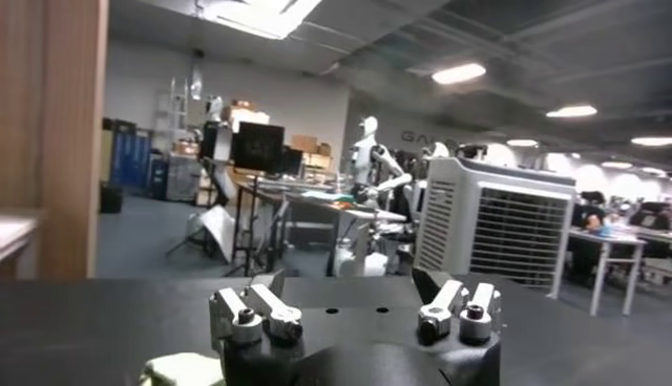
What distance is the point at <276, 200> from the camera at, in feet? 7.7
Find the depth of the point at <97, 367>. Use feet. 1.2
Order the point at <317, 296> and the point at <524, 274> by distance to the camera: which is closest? point at <317, 296>
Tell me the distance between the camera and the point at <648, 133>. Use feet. 23.2
